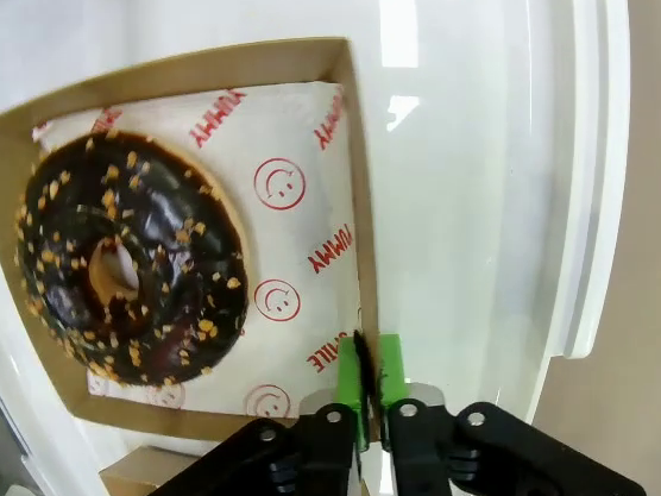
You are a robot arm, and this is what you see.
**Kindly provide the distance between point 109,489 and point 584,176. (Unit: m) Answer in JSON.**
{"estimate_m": 0.256}

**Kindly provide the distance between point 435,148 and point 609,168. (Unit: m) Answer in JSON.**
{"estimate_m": 0.056}

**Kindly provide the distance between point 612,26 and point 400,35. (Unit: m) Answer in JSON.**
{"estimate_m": 0.066}

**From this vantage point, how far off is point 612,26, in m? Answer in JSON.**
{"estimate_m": 0.093}

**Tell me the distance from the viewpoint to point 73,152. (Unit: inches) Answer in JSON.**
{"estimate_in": 4.8}

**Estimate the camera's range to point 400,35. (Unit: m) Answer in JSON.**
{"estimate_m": 0.119}

